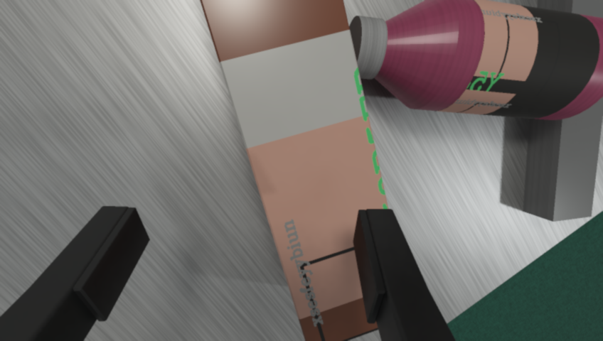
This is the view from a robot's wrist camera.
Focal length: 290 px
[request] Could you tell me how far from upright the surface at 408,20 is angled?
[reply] Around 42°
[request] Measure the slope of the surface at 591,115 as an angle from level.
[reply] Around 0°
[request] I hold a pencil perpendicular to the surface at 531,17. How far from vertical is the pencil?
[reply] Around 34°
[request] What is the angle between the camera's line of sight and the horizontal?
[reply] Around 77°
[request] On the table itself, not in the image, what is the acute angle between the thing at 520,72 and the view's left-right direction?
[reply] Around 4°
